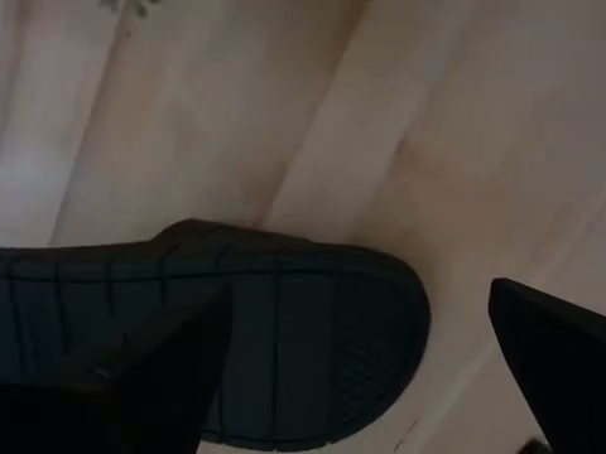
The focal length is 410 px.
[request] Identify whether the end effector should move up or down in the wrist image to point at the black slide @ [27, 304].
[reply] Down
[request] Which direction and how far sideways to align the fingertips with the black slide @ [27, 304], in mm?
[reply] Left by 152 mm
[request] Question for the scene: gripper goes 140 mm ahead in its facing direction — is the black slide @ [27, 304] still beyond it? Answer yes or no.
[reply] No
